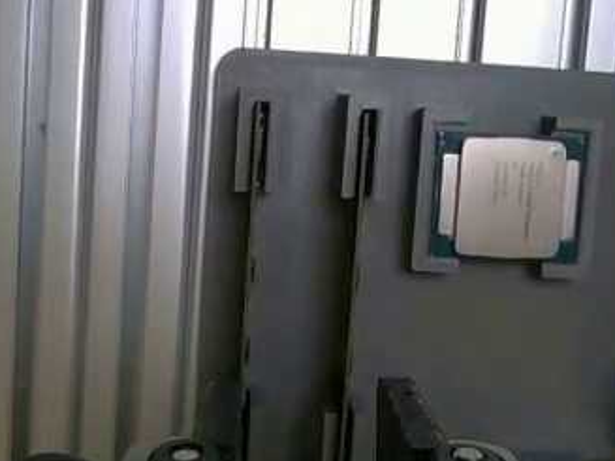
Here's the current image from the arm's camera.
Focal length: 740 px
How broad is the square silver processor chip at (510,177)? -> about 38 mm
